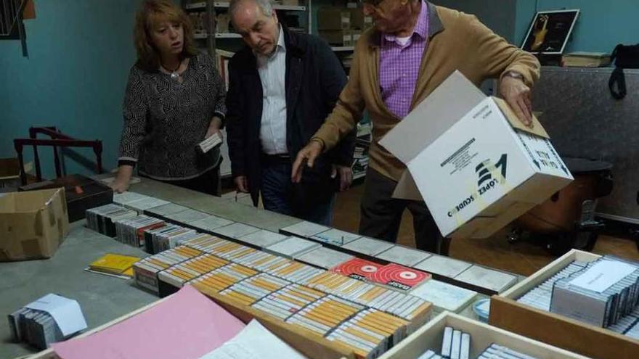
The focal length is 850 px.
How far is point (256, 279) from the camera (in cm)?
251.5
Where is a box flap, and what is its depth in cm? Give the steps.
Position in the image: (432, 117)
Opposite edges: (391, 152), (473, 83)
Size in the image = √((473 − 391)² + (152 − 83)²) = 107 px
True size ≈ 35.2 cm
Distance from the camera = focal length × true size ÷ size in the image = 850 × 35.2 ÷ 107 = 279.6 cm
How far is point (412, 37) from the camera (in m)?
3.25
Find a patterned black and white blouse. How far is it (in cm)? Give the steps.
Position in the image: (171, 120)
Opposite edges: (149, 176), (198, 54)
Size in the image = √((198 − 149)² + (176 − 54)²) = 131 px
True size ≈ 59.3 cm
Distance from the camera = focal length × true size ÷ size in the image = 850 × 59.3 ÷ 131 = 384.8 cm
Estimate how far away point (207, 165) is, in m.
3.99
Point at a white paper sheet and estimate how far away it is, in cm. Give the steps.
Position in the image: (62, 312)
Opposite edges: (38, 299), (86, 327)
Size in the image = √((86 − 38)² + (327 − 299)²) = 56 px
True size ≈ 15.4 cm
Distance from the camera = focal length × true size ÷ size in the image = 850 × 15.4 ÷ 56 = 233.8 cm
